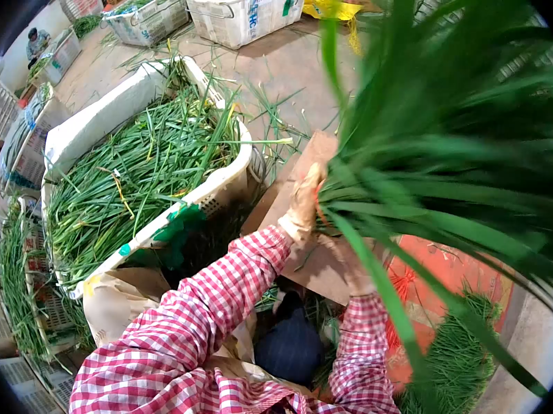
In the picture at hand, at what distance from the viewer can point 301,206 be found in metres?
0.33

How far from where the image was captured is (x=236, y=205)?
0.69 meters

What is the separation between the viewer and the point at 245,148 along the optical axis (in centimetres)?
41.0

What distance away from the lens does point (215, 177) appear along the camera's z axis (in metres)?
0.40

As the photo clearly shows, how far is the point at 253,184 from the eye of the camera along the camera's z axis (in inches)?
29.19

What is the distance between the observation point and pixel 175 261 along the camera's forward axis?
0.57 meters

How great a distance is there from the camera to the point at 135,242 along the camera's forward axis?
1.187 ft
